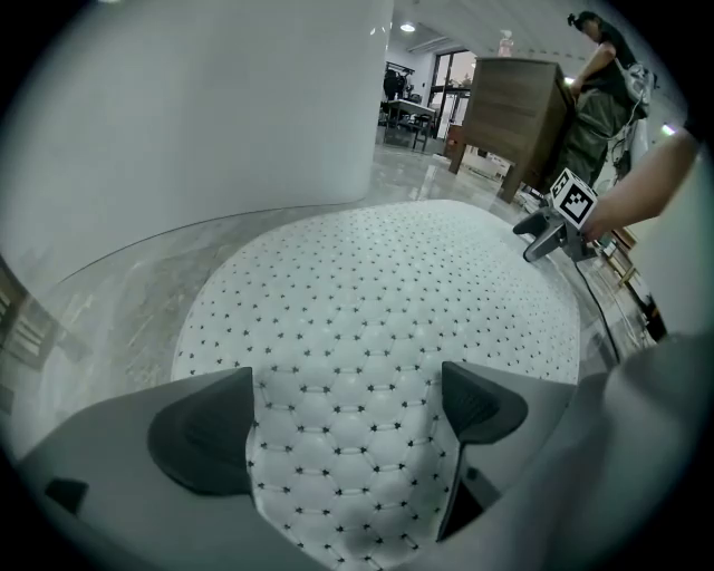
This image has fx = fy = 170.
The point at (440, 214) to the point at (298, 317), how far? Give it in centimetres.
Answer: ~30.9 cm
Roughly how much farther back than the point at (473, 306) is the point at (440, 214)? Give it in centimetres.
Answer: ~14.1 cm
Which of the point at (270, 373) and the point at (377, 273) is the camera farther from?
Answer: the point at (377, 273)
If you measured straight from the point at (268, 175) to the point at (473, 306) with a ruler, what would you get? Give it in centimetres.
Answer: ~30.7 cm
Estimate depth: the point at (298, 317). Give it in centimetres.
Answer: ~12.1 cm
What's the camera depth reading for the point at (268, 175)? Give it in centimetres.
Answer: ~20.3 cm
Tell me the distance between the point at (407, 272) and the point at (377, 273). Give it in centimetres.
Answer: ~3.3 cm
